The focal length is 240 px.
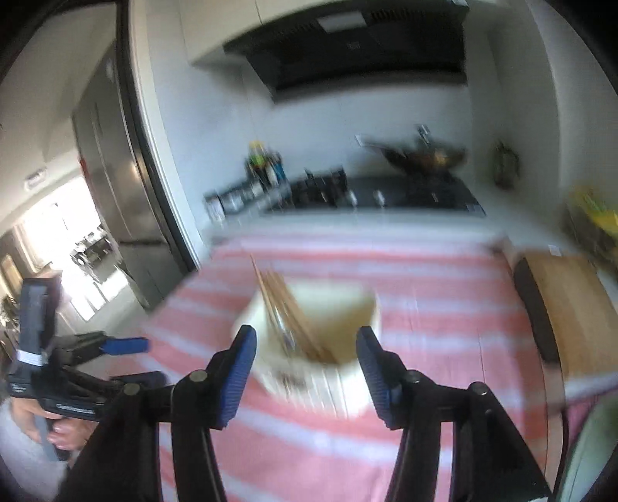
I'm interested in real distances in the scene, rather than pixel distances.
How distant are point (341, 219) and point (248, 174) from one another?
0.677 metres

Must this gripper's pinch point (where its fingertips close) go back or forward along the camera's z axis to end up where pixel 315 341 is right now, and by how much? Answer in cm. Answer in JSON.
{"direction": "forward", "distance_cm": 18.4}

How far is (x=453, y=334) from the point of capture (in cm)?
32.7

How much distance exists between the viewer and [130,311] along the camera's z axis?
2205 millimetres

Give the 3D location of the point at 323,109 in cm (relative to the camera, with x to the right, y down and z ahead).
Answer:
(8.3, -73.6, 94.0)

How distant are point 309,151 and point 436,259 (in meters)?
0.864

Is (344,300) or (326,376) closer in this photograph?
(326,376)

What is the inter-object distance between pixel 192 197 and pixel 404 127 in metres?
0.943

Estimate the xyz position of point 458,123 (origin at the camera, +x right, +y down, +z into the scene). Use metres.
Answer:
(0.663, -0.619, 0.731)

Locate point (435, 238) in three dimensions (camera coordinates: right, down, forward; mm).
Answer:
(321, -69, 519)

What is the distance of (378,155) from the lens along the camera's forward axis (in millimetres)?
976

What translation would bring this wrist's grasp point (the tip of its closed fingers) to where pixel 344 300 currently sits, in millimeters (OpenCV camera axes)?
(51, 8, 183)

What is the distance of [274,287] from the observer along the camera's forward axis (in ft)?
1.088

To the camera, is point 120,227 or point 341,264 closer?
point 341,264

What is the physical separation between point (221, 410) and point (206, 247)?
3.038 ft

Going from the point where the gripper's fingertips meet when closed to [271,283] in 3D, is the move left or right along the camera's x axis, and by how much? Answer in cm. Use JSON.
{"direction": "left", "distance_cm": 4.9}

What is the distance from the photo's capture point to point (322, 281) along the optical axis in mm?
525

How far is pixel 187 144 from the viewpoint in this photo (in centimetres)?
75.0

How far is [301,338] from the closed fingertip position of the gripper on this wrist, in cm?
19.6

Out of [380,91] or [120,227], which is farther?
[120,227]

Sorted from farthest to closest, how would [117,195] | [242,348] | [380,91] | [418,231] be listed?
[117,195], [380,91], [418,231], [242,348]

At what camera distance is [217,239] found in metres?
0.854

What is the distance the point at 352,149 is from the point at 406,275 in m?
0.782

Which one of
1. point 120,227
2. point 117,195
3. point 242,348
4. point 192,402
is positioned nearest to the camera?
point 192,402

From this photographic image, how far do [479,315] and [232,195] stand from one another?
0.904 metres

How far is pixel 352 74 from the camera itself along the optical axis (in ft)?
2.341

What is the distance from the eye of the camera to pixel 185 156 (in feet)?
2.490
